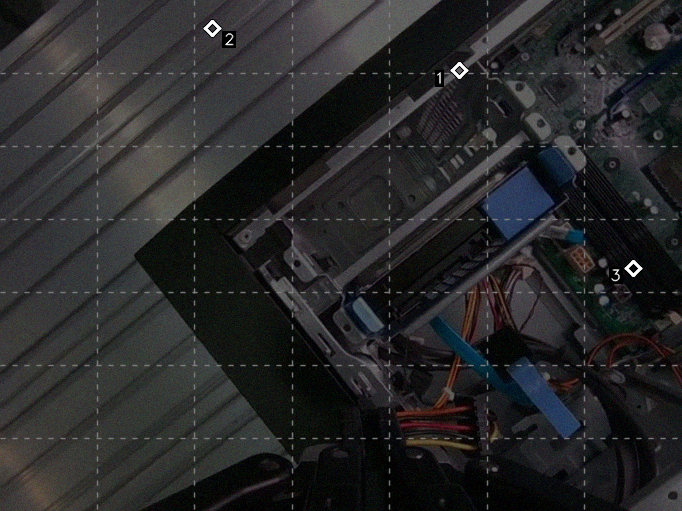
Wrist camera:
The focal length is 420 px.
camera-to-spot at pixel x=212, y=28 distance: 34.9 cm.
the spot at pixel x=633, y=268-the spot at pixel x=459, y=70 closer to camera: The spot at pixel x=459, y=70.
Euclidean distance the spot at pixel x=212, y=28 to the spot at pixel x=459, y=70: 26.1 cm.
